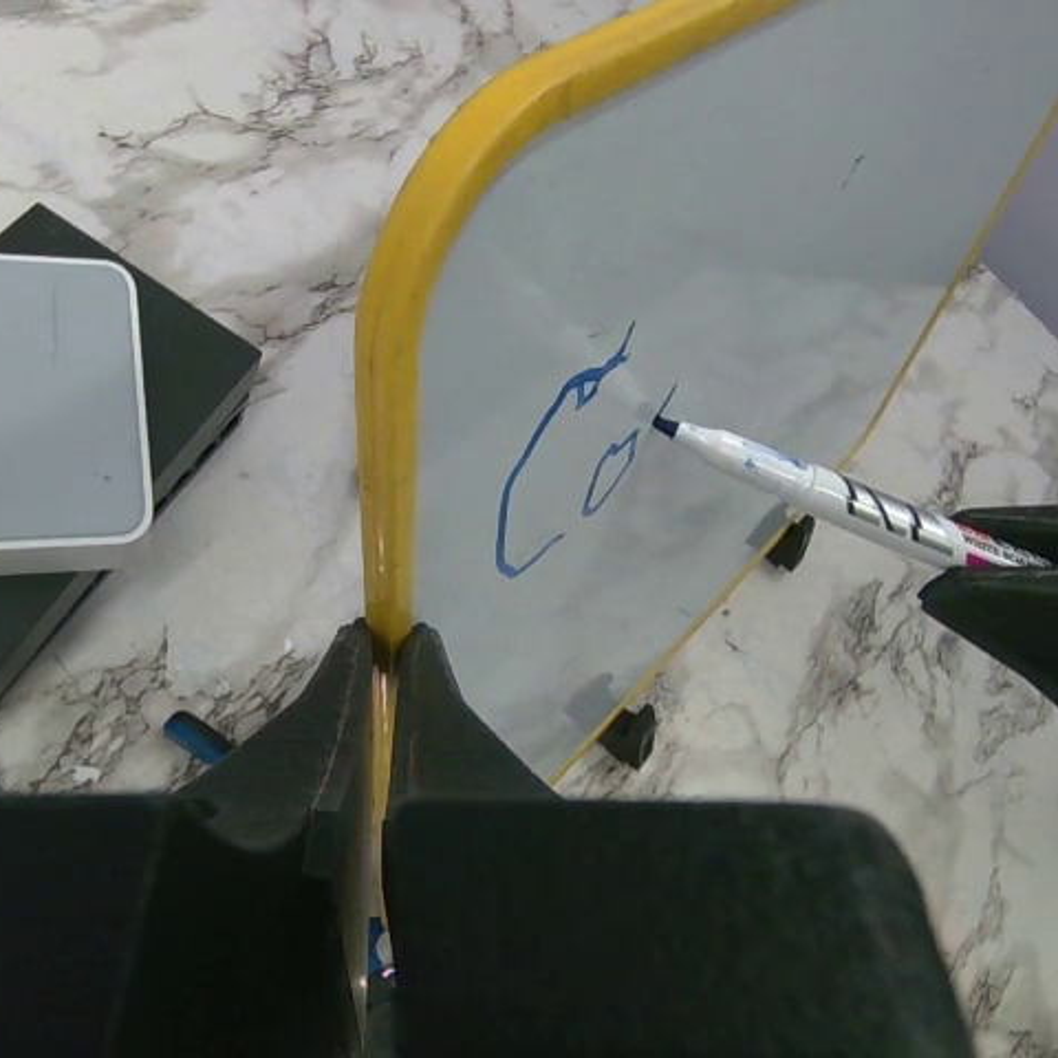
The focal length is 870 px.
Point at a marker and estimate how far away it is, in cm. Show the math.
Position in the image: (893, 523)
Endpoints: (652, 424), (997, 565)
Size in pixels = √((997 - 652)² + (565 - 424)²) = 373 px
Physical size ≈ 7.9 cm
Distance = focal length · physical size / size in pixels = 870 · 7.9 / 373 = 18.4 cm
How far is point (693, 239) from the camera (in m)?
0.132
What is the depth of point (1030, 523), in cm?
17.9
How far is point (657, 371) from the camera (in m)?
0.153
